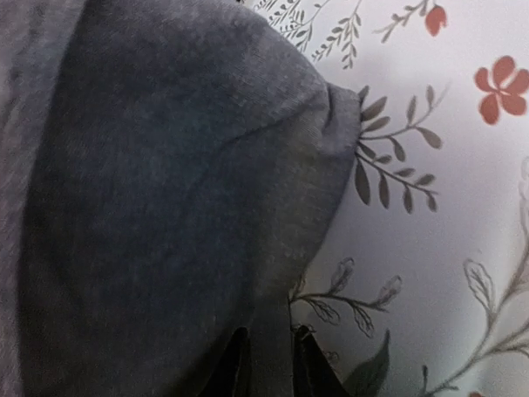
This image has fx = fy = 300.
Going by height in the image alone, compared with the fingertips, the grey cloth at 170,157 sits higher.
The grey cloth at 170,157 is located 68 mm from the end effector's fingertips.
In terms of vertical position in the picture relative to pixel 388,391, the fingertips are further up.
